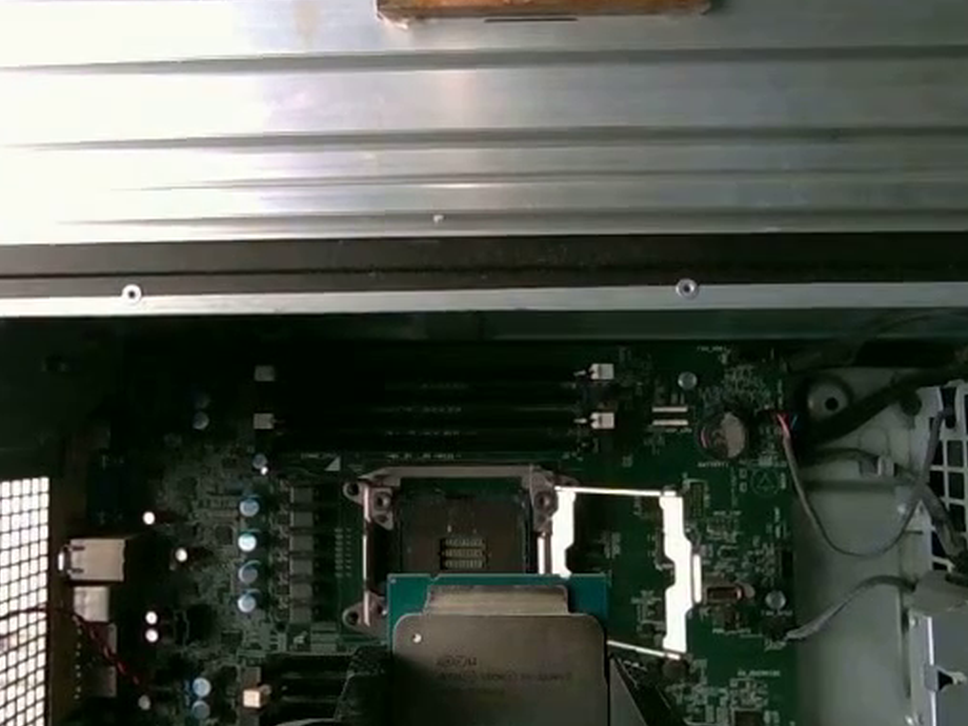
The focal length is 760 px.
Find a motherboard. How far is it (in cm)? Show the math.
Position in the image: (296, 477)
Opposite edges: (153, 552), (791, 552)
Apparent size = 791 − 153 = 638 px
Physical size ≈ 27.8 cm
Distance from the camera = focal length × physical size / apparent size = 760 × 27.8 / 638 = 33.1 cm
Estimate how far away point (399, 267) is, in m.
0.186
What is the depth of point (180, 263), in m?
0.189
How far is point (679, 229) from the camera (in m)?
0.350
